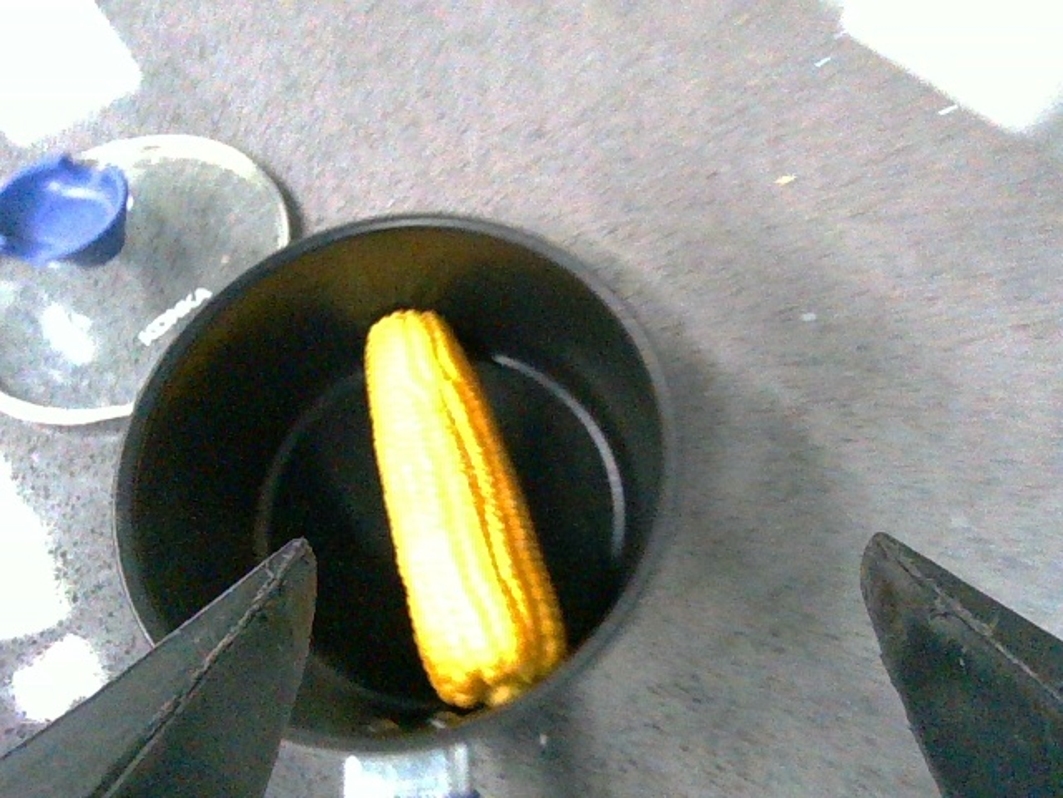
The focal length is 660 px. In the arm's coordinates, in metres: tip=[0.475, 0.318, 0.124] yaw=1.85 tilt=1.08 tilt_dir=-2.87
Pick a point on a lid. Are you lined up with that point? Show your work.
Lid: at (90, 315)
Spot straight below the gripper: (552, 669)
Gap right in the image ~ -0.225 m
Gap up in the image ~ 0.175 m
Image right, in the arm's axes = (cos(yaw), sin(yaw)) = (cos(1.85), sin(1.85)) = (-0.276, 0.961)
Image up, in the arm's axes = (-sin(yaw), cos(yaw)) = (-0.961, -0.276)
Move = gap right * image right + gap up * image up = -0.225 * (-0.276, 0.961) + 0.175 * (-0.961, -0.276) = (-0.106, -0.265) m
New position = tip + move = (0.475, 0.318) + (-0.106, -0.265) = (0.369, 0.053) m
Length of the move = sqrt((-0.106)**2 + (-0.265)**2) = 0.285 m
Lined up (within 0.02 m)? 0.285 >= 0.02, so no
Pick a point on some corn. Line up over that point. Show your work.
Corn: at (482, 599)
Spot straight below the gripper: (552, 669)
Gap right in the image ~ -0.020 m
Gap up in the image ~ 0.024 m
Image right, in the arm's axes = (cos(yaw), sin(yaw)) = (cos(1.85), sin(1.85)) = (-0.276, 0.961)
Image up, in the arm's axes = (-sin(yaw), cos(yaw)) = (-0.961, -0.276)
Move = gap right * image right + gap up * image up = -0.020 * (-0.276, 0.961) + 0.024 * (-0.961, -0.276) = (-0.018, -0.026) m
New position = tip + move = (0.475, 0.318) + (-0.018, -0.026) = (0.457, 0.292) m
Length of the move = sqrt((-0.018)**2 + (-0.026)**2) = 0.032 m
Already lined up (within 0.02 m)? 0.032 >= 0.02, so no
